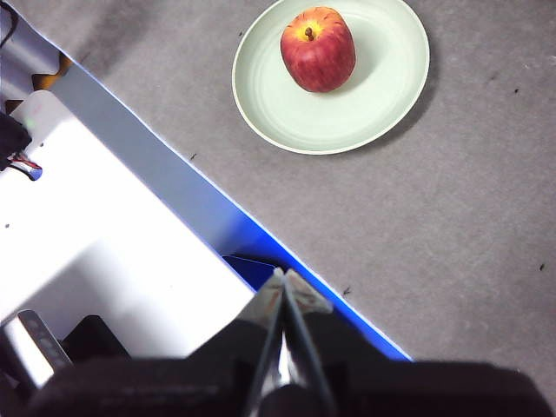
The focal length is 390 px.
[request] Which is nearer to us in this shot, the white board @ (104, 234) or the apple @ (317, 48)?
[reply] the apple
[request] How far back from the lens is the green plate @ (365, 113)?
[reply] 39.7 cm
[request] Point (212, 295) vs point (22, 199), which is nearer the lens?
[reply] point (212, 295)
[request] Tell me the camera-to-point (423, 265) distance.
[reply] 35.0 cm
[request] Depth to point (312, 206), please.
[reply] 38.9 cm
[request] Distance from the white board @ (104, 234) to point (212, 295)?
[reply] 14.5 cm
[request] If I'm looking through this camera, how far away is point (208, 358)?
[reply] 7.7 cm
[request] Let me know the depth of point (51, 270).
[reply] 43.2 cm
